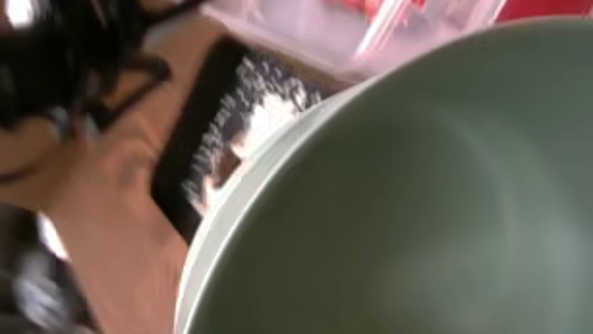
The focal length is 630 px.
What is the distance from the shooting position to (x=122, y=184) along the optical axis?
2.517 feet

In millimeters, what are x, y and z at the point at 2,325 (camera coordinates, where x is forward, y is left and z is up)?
(2342, 1164, -637)

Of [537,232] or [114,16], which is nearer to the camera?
[537,232]

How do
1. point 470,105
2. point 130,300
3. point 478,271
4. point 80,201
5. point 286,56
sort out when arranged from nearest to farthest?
1. point 470,105
2. point 478,271
3. point 286,56
4. point 130,300
5. point 80,201

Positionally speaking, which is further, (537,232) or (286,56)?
(286,56)

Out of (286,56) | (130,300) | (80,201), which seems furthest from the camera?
(80,201)

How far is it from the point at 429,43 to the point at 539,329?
0.277m

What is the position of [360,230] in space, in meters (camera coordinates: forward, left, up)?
(0.148, -0.014, -0.014)

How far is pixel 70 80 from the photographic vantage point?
337 mm

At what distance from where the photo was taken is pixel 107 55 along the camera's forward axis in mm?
327

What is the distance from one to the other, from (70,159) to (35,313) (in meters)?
1.622

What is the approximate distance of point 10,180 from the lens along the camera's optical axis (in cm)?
83.9

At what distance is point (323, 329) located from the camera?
15.0cm

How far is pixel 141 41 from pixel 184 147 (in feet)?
1.041

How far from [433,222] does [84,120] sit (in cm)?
30.5

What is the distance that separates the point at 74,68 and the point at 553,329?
266 mm

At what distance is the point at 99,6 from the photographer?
0.328m

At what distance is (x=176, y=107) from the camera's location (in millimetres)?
684

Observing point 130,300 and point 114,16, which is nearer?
point 114,16

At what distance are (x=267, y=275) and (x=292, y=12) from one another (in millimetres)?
497

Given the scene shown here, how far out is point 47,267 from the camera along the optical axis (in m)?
2.136

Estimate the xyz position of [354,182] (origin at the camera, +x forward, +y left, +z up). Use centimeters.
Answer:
(14.2, -1.2, -0.3)

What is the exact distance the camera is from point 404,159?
0.143 meters
